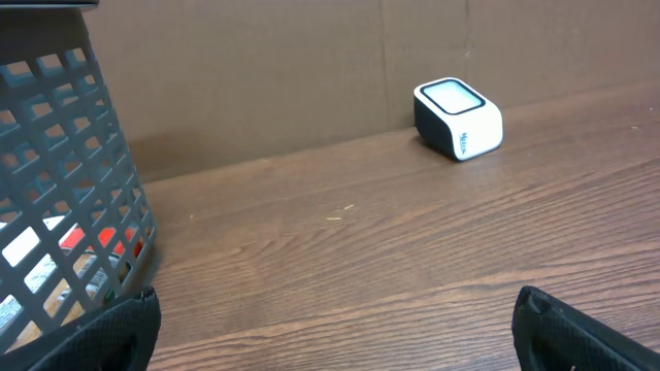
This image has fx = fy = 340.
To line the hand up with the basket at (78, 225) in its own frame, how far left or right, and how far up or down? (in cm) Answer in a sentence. The in-plane displacement from the gripper axis to the basket at (78, 225) amounts to 20.6 cm left and 7.5 cm down.
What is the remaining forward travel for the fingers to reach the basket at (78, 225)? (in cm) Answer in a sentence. The remaining forward travel before the fingers are even with the basket is 15.7 cm.
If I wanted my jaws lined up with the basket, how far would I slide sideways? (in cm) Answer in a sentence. Compared with the fingertips, the basket sits off to the side by 20.6 cm left.
